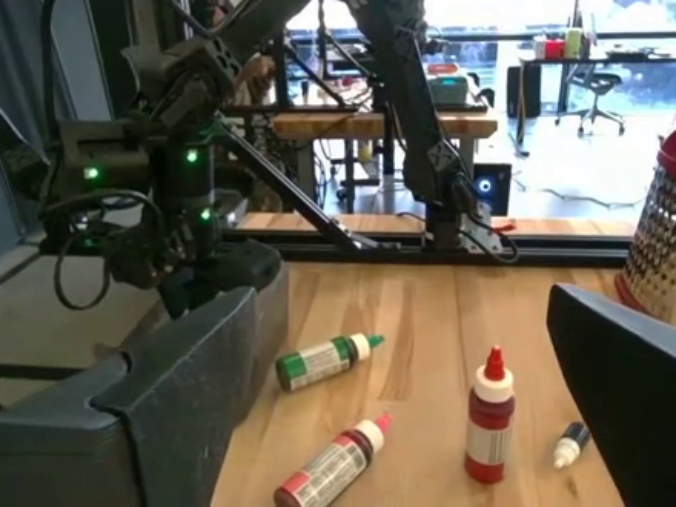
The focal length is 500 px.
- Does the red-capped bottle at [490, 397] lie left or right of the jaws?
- Right
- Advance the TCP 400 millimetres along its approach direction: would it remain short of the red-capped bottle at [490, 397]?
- No
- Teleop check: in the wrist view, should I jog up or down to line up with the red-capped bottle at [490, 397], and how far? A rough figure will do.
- 191 millimetres down
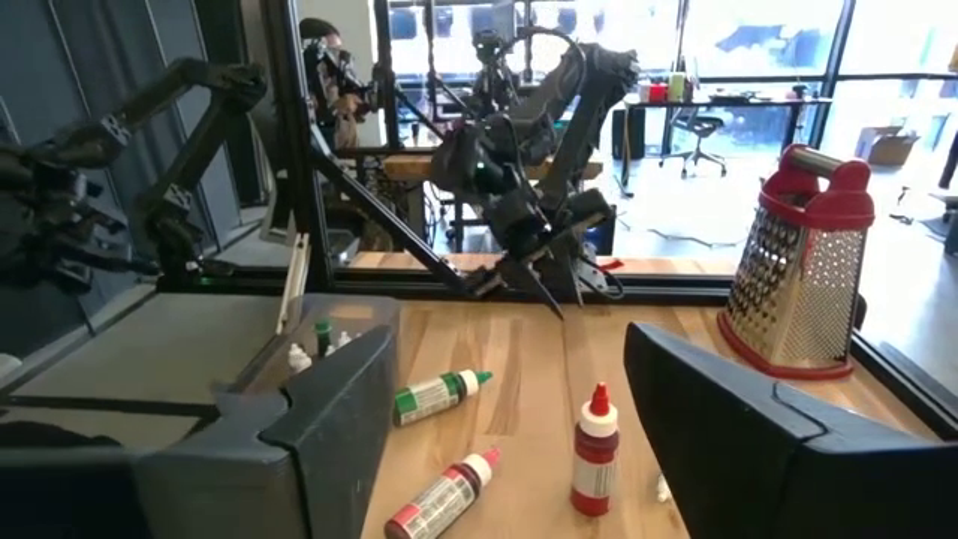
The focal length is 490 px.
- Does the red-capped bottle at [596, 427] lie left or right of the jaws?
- Right
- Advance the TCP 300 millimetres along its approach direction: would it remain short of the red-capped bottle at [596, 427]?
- No
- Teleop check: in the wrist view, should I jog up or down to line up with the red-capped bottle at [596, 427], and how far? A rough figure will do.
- 188 millimetres down
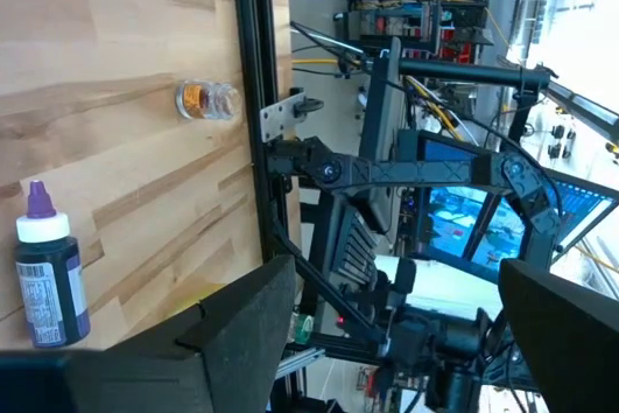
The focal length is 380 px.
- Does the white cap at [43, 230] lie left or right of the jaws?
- Left
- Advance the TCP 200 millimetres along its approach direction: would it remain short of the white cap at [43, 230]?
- No
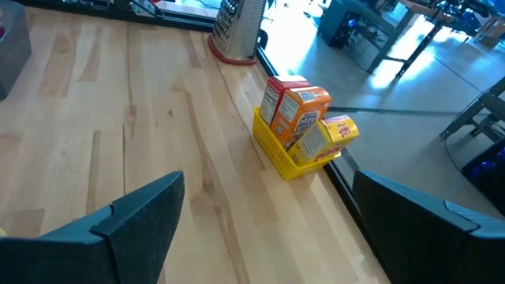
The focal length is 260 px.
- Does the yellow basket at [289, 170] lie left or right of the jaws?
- Right
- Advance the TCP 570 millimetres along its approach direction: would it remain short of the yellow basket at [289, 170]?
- No
